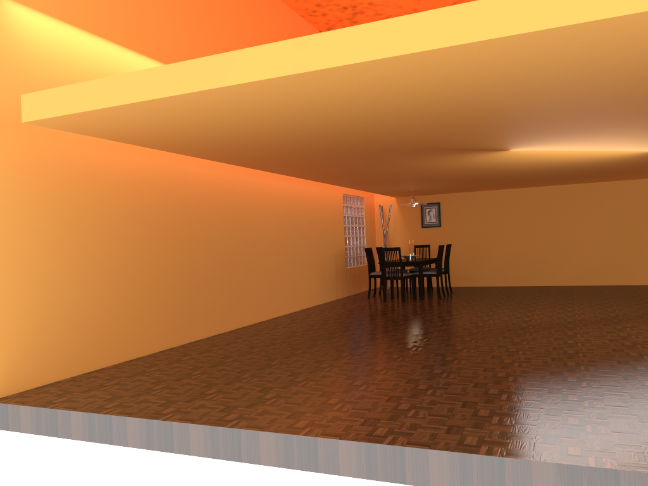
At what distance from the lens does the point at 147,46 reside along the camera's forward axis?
5.07 meters

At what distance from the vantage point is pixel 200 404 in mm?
3286

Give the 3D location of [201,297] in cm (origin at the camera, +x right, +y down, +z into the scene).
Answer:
(-123, 55, 565)

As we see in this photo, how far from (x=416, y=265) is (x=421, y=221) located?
7.58ft

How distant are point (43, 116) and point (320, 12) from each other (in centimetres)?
557

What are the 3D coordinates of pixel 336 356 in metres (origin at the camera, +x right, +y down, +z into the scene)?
(0.10, 0.91, 4.48)

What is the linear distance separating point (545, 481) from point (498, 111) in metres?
2.31

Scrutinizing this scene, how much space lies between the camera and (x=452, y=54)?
2.46m

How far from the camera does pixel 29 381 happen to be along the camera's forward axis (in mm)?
3828

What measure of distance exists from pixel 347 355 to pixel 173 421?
1.83 metres

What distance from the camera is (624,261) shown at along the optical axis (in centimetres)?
919

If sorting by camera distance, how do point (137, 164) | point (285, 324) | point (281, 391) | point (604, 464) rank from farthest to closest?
point (285, 324) > point (137, 164) > point (281, 391) > point (604, 464)

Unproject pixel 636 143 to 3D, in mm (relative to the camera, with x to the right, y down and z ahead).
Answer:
(2952, -934, 5294)

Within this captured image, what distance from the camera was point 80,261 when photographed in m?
4.27

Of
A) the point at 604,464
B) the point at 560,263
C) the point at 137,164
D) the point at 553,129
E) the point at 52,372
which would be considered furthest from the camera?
the point at 560,263

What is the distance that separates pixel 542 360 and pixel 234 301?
3366 millimetres

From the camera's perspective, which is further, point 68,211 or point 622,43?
point 68,211

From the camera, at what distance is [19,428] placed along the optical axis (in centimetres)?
343

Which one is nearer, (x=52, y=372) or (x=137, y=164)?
(x=52, y=372)

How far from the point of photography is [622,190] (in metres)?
9.18

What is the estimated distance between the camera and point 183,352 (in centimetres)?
496

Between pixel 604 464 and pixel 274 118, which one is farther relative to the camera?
pixel 274 118

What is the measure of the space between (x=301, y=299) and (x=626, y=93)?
204 inches
